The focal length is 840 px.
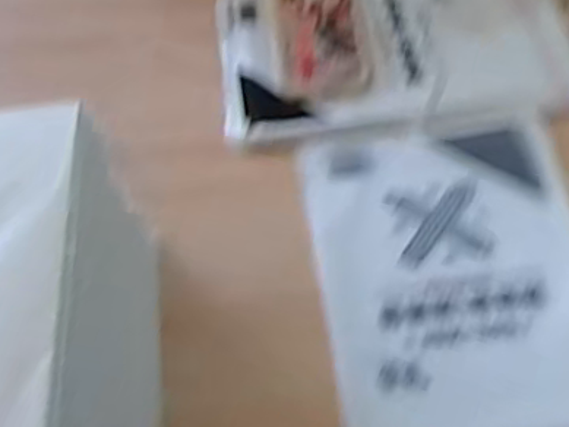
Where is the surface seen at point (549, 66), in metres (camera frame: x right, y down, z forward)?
(0.241, -0.134, 0.762)

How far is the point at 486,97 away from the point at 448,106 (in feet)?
0.111

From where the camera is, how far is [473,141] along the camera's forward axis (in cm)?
73.4

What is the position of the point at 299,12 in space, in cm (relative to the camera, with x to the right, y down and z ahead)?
(1.5, -20.0, 82.3)

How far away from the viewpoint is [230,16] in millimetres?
841

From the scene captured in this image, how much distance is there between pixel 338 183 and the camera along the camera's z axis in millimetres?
723

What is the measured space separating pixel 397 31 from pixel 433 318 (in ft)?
0.982

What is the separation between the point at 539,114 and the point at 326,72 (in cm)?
19.3

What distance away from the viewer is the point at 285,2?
833 millimetres

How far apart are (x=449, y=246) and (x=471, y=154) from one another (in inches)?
3.81

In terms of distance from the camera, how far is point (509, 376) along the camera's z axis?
61.1 cm

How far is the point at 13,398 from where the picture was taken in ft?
1.244

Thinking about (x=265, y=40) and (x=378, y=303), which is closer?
(x=378, y=303)

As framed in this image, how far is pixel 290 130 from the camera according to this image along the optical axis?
751 millimetres

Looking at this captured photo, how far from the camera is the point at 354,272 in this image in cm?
66.6

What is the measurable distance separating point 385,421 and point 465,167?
0.240m

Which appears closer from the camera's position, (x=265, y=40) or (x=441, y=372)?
(x=441, y=372)

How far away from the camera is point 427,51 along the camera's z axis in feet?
2.572

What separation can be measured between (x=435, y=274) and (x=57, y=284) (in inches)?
13.17

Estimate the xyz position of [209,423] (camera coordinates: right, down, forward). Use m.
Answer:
(-0.052, 0.146, 0.597)
